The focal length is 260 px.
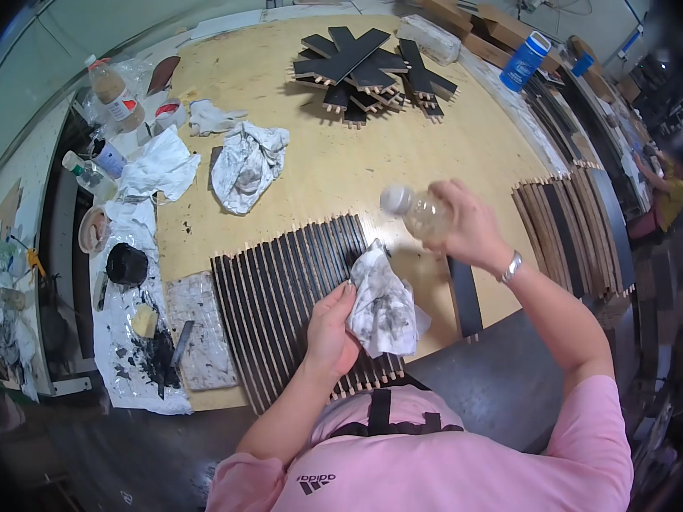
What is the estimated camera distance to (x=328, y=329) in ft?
0.99

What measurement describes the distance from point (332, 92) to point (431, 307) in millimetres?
519

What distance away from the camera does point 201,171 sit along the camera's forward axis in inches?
20.51

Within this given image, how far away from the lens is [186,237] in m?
0.48

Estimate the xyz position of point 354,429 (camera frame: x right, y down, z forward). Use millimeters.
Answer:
(20, 269, 342)

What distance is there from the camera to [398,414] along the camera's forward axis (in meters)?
0.36

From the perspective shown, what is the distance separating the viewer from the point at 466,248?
11.48 inches

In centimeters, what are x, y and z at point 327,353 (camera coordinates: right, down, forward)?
(-1.7, 11.7, 30.0)

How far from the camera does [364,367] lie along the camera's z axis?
405 mm

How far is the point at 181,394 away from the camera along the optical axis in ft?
1.36

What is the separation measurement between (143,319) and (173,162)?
0.35 m

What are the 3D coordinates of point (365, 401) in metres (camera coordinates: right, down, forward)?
(0.042, 0.257, 0.412)

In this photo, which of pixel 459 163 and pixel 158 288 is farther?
pixel 459 163

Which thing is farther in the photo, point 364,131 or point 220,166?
point 364,131

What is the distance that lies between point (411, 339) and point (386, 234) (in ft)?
0.83

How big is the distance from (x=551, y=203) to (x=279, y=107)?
69.6cm

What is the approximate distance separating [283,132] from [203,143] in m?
0.21

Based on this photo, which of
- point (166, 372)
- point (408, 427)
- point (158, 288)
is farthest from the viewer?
point (158, 288)

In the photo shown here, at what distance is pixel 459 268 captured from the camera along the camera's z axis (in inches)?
19.92

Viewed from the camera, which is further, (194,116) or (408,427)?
(194,116)

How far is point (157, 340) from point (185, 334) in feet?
0.47

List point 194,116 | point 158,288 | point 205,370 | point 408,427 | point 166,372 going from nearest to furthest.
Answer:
point 408,427
point 205,370
point 166,372
point 158,288
point 194,116

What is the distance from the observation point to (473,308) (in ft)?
1.61
